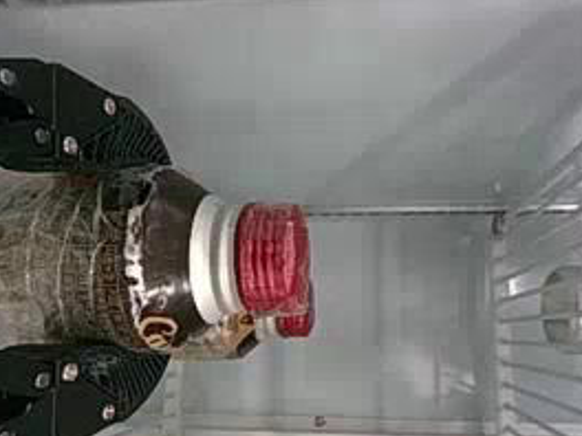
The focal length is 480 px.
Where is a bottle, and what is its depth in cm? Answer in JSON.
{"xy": [113, 258], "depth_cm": 12.8}
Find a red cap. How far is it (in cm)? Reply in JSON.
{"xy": [274, 245], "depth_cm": 13.0}
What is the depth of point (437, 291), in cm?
43.0
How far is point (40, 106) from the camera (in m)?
0.12
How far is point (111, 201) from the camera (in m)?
0.13
